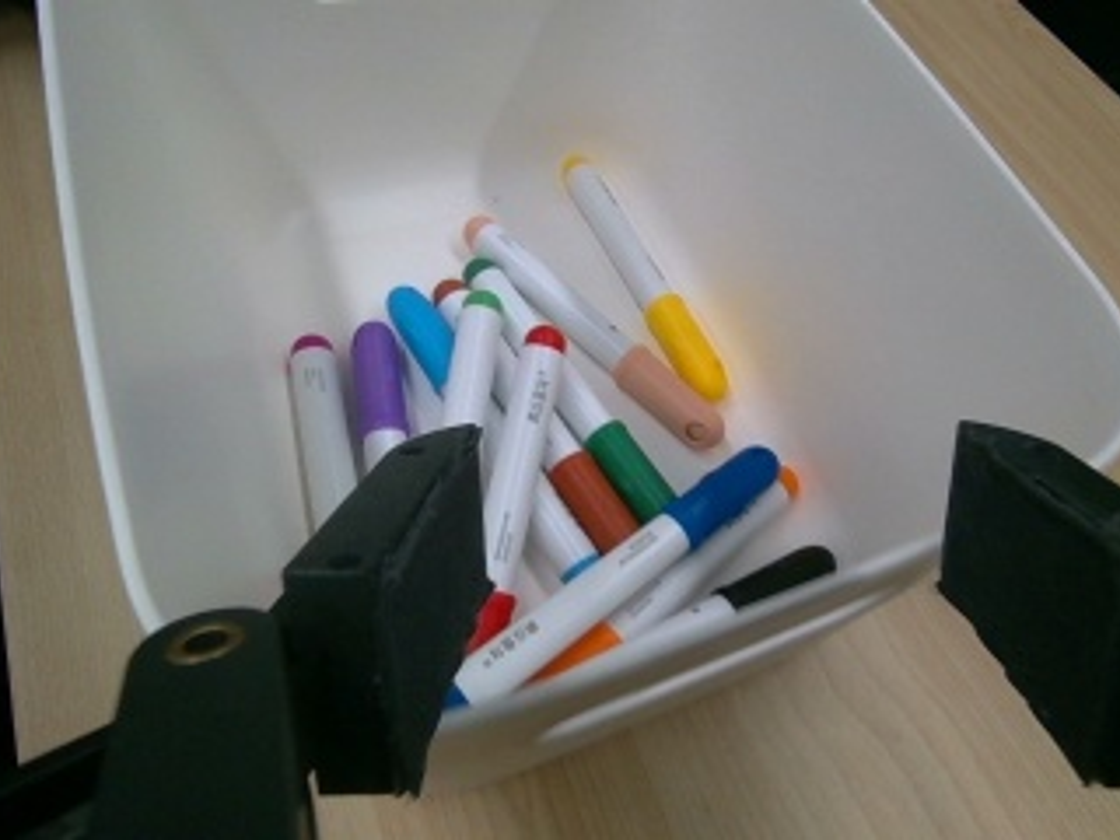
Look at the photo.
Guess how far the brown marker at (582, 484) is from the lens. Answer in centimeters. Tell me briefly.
Roughly 25.1 centimetres.
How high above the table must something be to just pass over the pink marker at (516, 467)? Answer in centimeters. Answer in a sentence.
Its top is 3.2 centimetres up.
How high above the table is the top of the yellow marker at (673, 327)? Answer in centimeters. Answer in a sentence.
It reaches 2.1 centimetres.
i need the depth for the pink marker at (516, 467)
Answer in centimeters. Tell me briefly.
Somewhere near 24.4 centimetres.
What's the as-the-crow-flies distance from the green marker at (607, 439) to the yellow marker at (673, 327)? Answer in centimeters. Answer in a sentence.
They're about 6.1 centimetres apart.
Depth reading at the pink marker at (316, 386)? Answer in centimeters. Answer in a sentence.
I'd estimate 26.2 centimetres.
